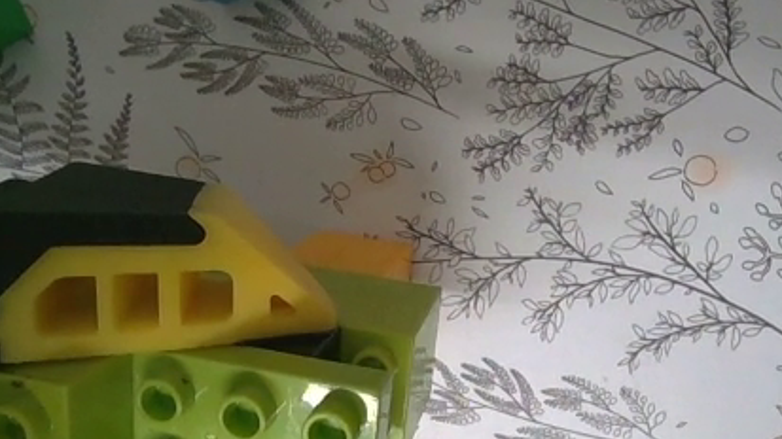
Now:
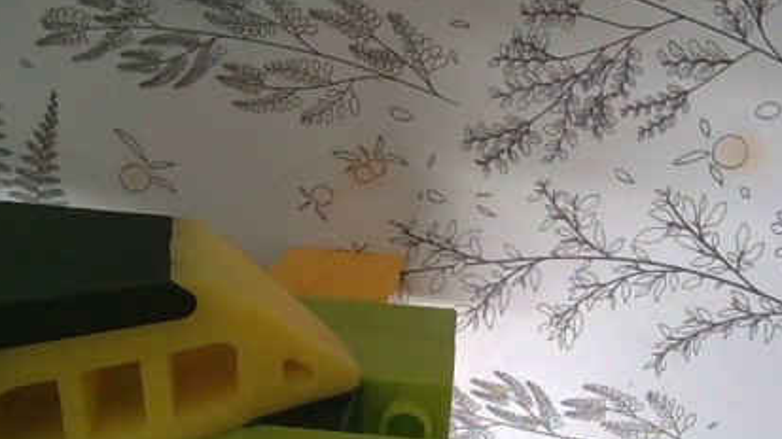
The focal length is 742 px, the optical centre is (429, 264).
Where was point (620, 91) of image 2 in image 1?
[601, 112]
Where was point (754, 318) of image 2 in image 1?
[722, 325]
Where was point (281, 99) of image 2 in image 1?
[310, 107]
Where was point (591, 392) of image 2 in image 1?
[569, 384]
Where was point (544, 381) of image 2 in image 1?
[526, 370]
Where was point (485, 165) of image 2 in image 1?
[481, 172]
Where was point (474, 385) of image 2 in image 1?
[464, 369]
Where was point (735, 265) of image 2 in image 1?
[704, 275]
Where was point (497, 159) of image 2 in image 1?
[491, 167]
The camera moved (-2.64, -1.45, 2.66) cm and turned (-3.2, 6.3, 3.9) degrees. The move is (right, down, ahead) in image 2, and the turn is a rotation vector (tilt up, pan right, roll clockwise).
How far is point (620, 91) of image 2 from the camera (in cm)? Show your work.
Same point in image 1: (601, 112)
Lens distortion: small
With the camera's turn undone = (601, 112) rotated by (3.2, -6.3, -3.9) degrees = (507, 63)
Shift in x = 507 - 620 = -113 px
Pixels from centre = 507 - 429 = 78 px
Depth = (focal length * move right - pixels from centre * move ahead) / shift = (742 * (-2.64) - 78 * 2.66) / (-113) = (-1958.88 - 207.48) / (-113) = -2166.36 / (-113) = 19.2 cm
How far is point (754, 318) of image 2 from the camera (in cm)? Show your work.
Same point in image 1: (722, 325)
Lens distortion: small
With the camera's turn undone = (722, 325) rotated by (3.2, -6.3, -3.9) degrees = (633, 265)
Shift in x = 633 - 754 = -121 px
Pixels from centre = 633 - 429 = 204 px
Depth = (focal length * move right - pixels from centre * move ahead) / shift = (742 * (-2.64) - 204 * 2.66) / (-121) = (-1958.88 - 542.64) / (-121) = -2501.52 / (-121) = 20.7 cm
